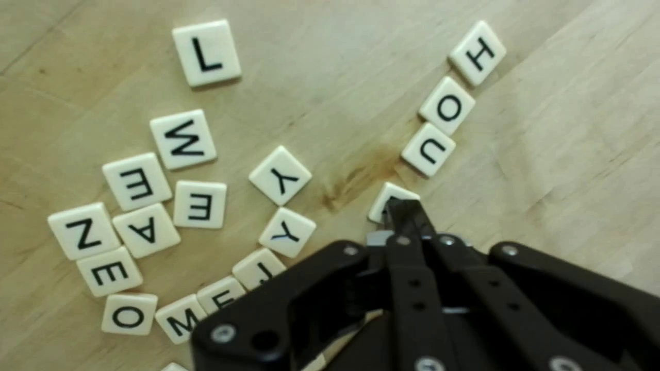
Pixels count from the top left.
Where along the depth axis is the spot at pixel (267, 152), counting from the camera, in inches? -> Maybe 5.9 inches.
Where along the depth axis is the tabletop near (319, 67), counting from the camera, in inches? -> Maybe 5.7 inches.
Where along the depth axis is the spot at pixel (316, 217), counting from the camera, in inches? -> Maybe 6.6 inches.
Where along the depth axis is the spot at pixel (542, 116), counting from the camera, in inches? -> Maybe 7.0 inches.
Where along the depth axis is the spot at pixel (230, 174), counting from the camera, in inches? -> Maybe 5.9 inches.
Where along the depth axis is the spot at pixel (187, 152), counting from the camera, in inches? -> Maybe 5.5 inches.
